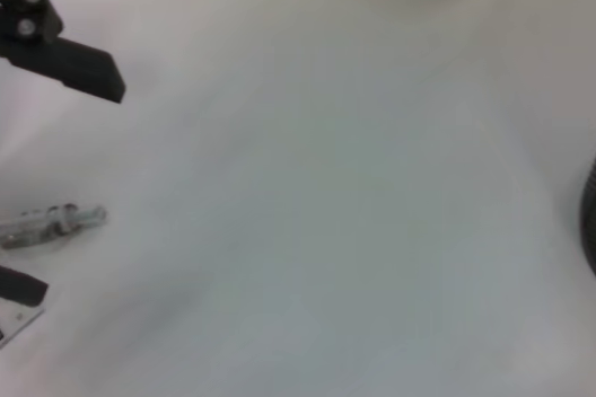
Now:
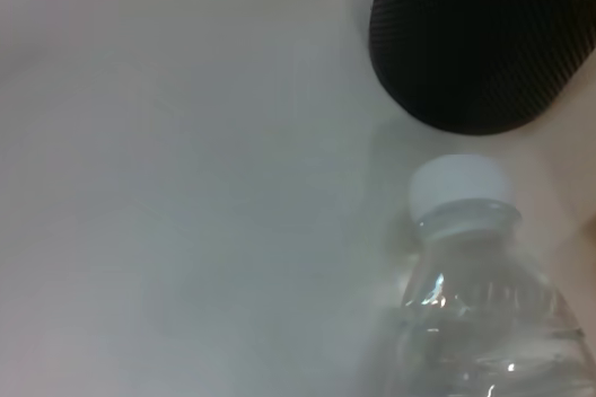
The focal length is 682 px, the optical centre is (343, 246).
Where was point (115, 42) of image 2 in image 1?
[311, 273]
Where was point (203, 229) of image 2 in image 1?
out of view
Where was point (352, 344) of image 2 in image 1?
out of view
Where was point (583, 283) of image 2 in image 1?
out of view
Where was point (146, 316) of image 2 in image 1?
out of view
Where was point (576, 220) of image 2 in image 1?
out of view
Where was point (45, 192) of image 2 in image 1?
out of view
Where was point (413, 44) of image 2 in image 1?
out of view
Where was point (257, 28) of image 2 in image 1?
[454, 240]
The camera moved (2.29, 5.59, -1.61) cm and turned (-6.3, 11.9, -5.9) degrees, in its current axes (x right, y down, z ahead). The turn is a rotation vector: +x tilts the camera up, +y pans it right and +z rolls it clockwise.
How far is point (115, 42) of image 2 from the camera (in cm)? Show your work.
Same point in image 1: (311, 273)
Lens distortion: small
Without the rotation = (311, 273) rotated by (6.3, -11.9, 5.9) degrees = (167, 186)
Disparity in y = 186 − 42 = 144 px
Pixels from centre = 186 − 246 = -60 px
Depth = (focal length × move down − pixels from centre × move ahead) / disparity = (682 × 5.59 − (-60) × (-1.61)) / 144 = (3812.38 − 96.6) / 144 = 3715.78 / 144 = 25.8 cm
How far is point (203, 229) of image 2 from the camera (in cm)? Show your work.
Same point in image 1: out of view, so can't triangulate
Depth ≈ 24.4 cm
